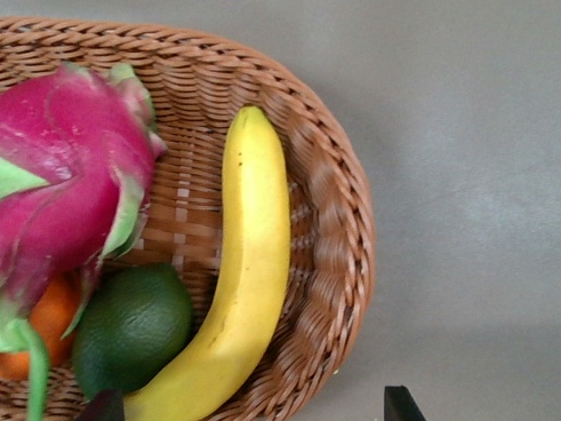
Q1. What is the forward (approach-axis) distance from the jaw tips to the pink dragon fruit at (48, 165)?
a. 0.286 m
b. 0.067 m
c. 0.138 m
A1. b

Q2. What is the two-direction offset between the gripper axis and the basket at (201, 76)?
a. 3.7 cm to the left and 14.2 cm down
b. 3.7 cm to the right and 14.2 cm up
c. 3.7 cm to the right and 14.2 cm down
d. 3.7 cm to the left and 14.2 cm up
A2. d

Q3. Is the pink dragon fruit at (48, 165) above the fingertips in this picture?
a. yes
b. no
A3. a

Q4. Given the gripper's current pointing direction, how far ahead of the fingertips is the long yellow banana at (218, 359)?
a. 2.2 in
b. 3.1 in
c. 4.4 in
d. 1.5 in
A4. b

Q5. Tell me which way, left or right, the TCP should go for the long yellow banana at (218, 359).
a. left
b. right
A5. a

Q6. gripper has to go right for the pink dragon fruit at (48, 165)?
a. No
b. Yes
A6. a

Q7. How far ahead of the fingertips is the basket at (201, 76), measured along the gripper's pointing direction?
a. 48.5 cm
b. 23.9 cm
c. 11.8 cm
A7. c

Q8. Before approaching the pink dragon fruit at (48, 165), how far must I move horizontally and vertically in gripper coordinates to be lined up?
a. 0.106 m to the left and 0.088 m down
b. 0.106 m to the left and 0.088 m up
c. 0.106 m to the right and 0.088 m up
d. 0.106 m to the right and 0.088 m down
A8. b

